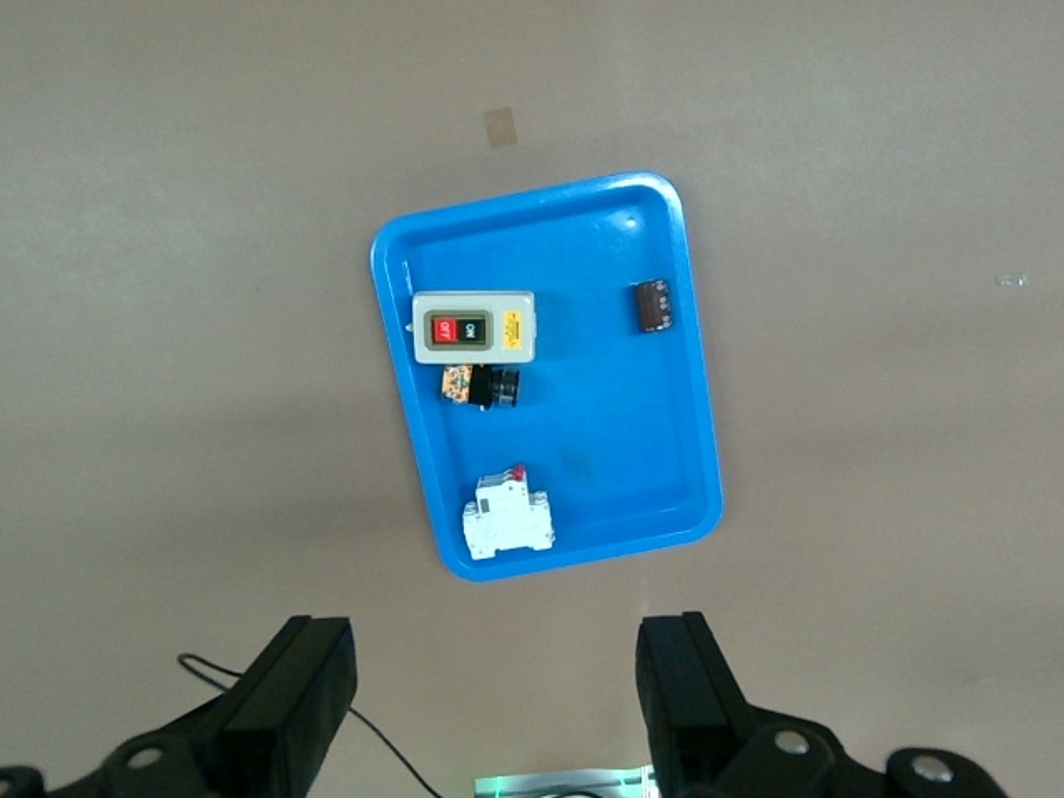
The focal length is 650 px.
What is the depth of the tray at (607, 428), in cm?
57.9
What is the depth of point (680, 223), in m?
0.541
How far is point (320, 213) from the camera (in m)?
0.560
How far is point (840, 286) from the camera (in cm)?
58.1
